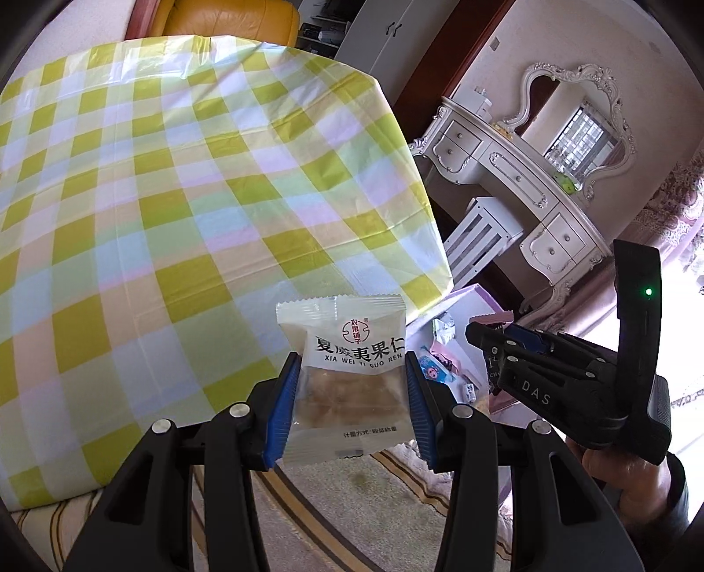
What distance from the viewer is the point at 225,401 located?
162mm

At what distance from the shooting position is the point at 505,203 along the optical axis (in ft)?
4.406

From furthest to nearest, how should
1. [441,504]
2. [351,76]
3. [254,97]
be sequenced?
1. [254,97]
2. [351,76]
3. [441,504]

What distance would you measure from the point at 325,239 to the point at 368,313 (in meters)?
0.187

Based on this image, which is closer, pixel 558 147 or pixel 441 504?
pixel 441 504

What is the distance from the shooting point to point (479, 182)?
147.7 centimetres

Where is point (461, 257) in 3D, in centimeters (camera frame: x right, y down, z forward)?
(52.8, -17.3, 124.4)

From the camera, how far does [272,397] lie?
0.084 m

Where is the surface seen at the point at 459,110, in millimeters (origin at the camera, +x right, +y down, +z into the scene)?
(556, -951, 1102)

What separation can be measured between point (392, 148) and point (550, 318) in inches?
48.10

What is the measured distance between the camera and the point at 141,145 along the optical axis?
25.8cm

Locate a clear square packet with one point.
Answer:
(347, 387)

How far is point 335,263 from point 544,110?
3.872 meters

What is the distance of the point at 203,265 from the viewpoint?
0.705 ft

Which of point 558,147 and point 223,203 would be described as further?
point 558,147

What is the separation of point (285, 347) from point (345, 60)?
2373 millimetres

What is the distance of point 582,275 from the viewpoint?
38.27 inches

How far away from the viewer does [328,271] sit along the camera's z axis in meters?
0.272
